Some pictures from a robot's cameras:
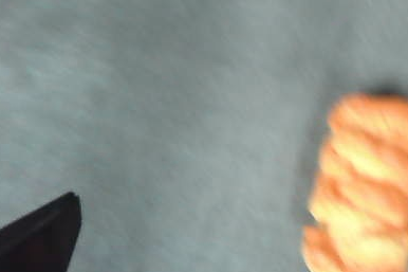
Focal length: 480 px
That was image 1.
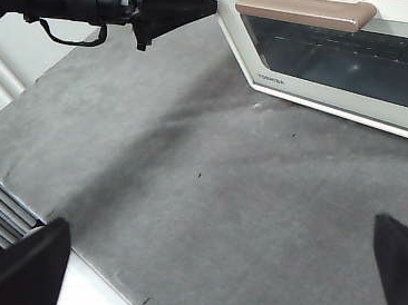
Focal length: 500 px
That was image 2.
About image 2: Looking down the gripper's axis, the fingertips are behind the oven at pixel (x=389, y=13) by twenty-nine centimetres.
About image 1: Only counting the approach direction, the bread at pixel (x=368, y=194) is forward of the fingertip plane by twelve centimetres.
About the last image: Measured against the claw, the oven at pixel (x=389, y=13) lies right.
